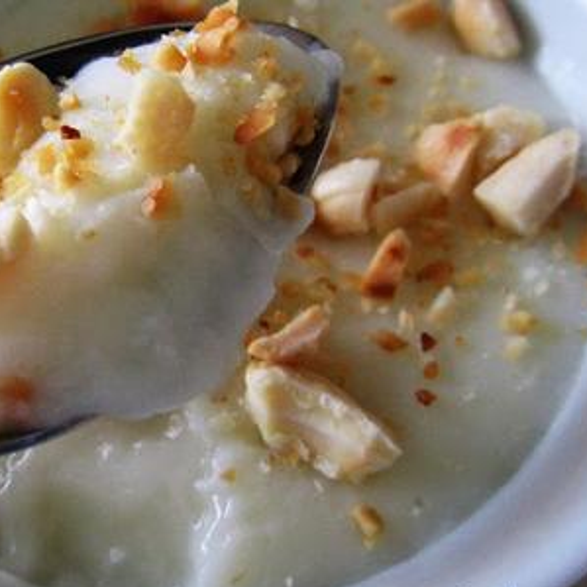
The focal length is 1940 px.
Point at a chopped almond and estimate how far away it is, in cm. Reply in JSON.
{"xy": [317, 423], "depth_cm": 16.4}
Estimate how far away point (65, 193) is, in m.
0.151
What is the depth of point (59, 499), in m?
0.169
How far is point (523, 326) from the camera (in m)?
0.173
